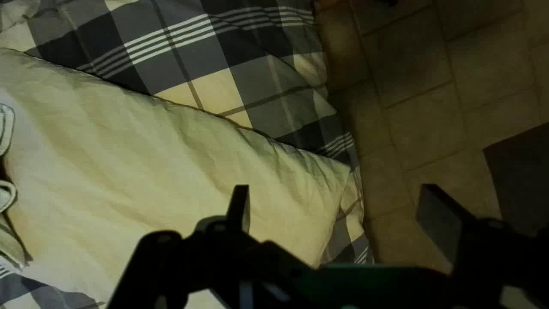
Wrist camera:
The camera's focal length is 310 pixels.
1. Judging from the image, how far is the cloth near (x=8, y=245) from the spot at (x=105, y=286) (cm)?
Approx. 18.2 cm
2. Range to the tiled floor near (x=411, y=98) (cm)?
Approx. 132.9 cm
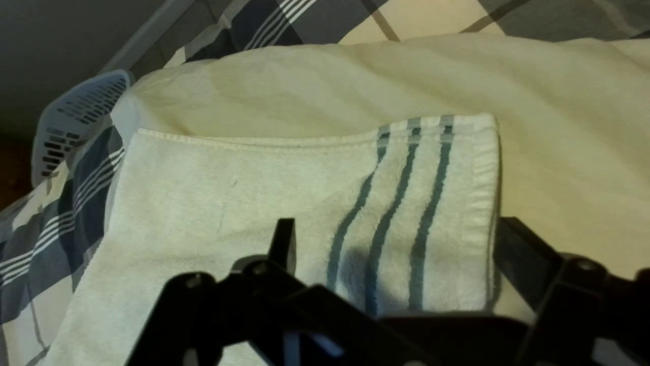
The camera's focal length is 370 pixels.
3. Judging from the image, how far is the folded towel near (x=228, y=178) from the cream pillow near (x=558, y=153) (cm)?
Approx. 24.4 cm
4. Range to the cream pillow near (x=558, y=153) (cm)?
Approx. 21.7 cm
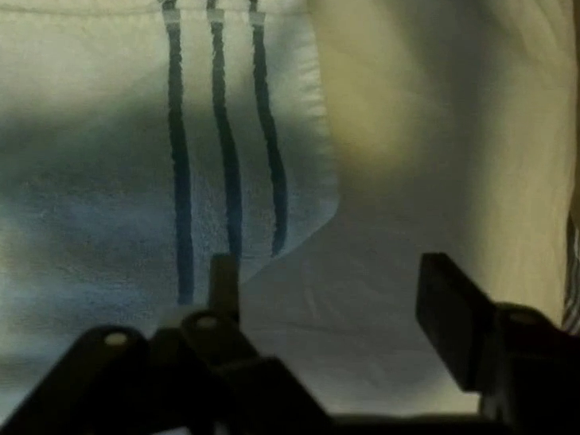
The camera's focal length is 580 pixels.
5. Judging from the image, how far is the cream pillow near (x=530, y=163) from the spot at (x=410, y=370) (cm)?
Approx. 15.0 cm
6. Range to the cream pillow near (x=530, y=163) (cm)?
Approx. 38.3 cm
